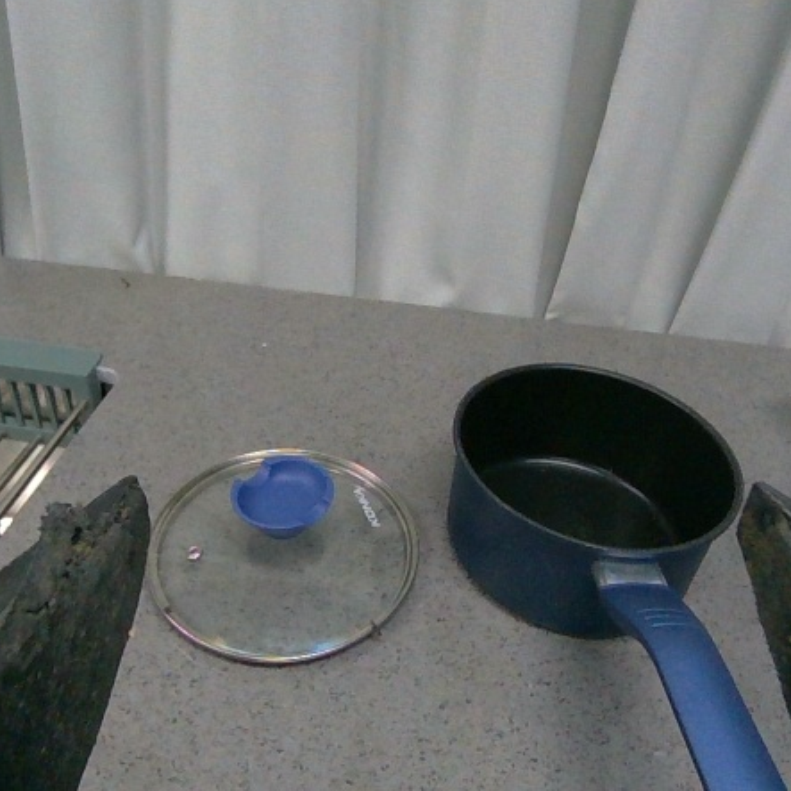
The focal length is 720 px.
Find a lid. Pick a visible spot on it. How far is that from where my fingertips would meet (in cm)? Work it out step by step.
Where the fingertips would meet: at (442, 502), depth ≈ 10.2 cm
Lid: at (254, 593), depth ≈ 42.2 cm
Forward = object depth - fingertip depth = 42.2 - 10.2 = 32.0 cm
Right of the fingertips ≈ -7.9 cm
Down from the fingertips ≈ 11.2 cm
Straight-line distance = √(forward² + right² + down²) = √(32.0² + (-7.9)² + 11.2²) = 34.8 cm
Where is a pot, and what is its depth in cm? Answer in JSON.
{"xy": [595, 488], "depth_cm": 50.9}
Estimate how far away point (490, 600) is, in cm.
42.8
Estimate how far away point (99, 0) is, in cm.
61.6
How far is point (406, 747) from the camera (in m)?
0.35
